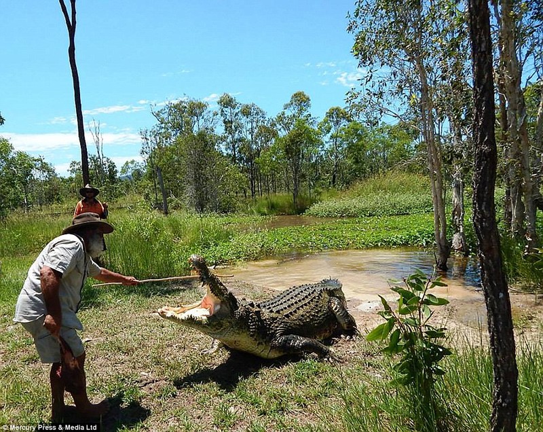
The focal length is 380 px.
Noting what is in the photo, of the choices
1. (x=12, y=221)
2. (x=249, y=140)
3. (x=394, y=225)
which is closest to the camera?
(x=12, y=221)

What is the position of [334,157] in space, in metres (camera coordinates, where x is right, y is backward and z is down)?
(6.06, -36.91, -5.60)

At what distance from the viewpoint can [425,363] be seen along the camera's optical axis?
203 centimetres

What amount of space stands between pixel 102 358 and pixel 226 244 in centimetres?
759

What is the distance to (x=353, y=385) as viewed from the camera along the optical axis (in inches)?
110

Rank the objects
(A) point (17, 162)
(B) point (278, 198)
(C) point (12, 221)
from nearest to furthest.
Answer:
1. (C) point (12, 221)
2. (B) point (278, 198)
3. (A) point (17, 162)

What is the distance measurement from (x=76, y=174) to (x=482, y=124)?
5089cm

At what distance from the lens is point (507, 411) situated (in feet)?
5.01

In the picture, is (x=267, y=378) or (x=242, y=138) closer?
(x=267, y=378)

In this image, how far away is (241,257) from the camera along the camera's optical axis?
1009cm

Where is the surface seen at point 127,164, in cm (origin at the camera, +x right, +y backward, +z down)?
(-2125, -5631, -755)

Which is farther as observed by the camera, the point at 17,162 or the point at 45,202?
the point at 45,202

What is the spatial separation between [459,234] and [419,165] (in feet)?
7.05

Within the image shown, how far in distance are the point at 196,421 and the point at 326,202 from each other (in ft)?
69.8

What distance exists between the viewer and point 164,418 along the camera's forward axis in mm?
2791

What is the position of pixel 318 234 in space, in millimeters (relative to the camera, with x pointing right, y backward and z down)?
(1659, -13445, 633)

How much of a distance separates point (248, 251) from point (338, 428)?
8.43m

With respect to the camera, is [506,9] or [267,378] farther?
[506,9]

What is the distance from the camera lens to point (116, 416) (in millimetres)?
2818

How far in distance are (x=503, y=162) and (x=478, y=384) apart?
5354mm

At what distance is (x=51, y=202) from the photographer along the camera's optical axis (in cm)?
3978

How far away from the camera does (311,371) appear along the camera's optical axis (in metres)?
3.40

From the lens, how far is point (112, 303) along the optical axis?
5562 millimetres
